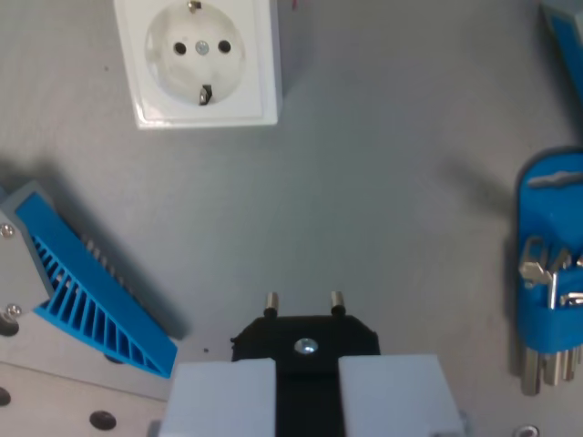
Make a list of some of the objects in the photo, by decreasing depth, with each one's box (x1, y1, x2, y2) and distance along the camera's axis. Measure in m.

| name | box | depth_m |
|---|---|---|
| blue hex key set | [517, 152, 583, 395] | 0.301 |
| white power socket | [115, 0, 282, 128] | 0.239 |

